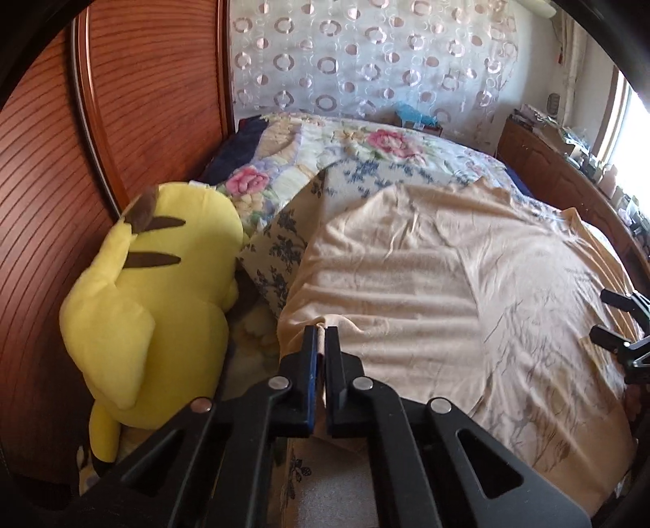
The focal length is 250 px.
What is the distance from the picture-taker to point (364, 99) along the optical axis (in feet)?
5.06

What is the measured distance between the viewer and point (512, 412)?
0.355 ft

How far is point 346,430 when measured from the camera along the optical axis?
0.06 meters

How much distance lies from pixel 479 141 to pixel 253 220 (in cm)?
211.2

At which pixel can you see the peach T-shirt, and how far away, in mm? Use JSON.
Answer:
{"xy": [405, 285], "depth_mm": 174}

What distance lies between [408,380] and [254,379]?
0.905ft

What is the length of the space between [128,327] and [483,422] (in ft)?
0.99

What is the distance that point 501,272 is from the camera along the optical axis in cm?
18.9

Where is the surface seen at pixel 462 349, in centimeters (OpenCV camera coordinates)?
(9.2, 5.2, 14.0)

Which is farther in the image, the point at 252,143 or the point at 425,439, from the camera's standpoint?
the point at 252,143

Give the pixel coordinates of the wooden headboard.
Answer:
(121, 122)

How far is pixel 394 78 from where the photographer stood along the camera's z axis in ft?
4.56

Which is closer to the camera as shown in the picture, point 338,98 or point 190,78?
point 190,78

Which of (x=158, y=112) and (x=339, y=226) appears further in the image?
(x=158, y=112)

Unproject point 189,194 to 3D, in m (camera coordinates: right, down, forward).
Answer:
(-0.206, -0.116, 0.335)

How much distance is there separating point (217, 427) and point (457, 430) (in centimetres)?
7.0

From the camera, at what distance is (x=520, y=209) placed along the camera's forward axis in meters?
0.26

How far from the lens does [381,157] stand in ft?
2.88

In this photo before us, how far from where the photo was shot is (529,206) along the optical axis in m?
0.28
